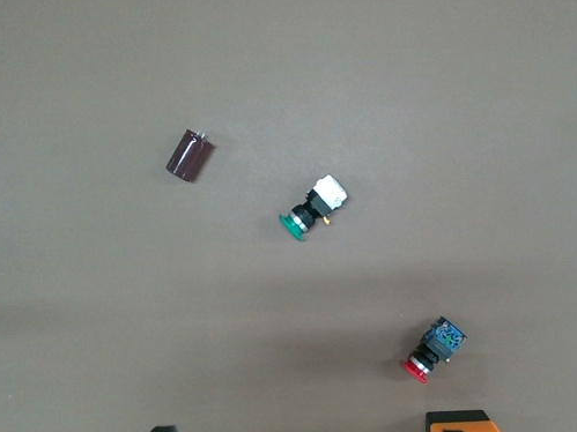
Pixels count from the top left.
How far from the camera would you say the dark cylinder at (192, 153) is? about 49.2 centimeters
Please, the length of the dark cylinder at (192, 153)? about 5.4 centimeters
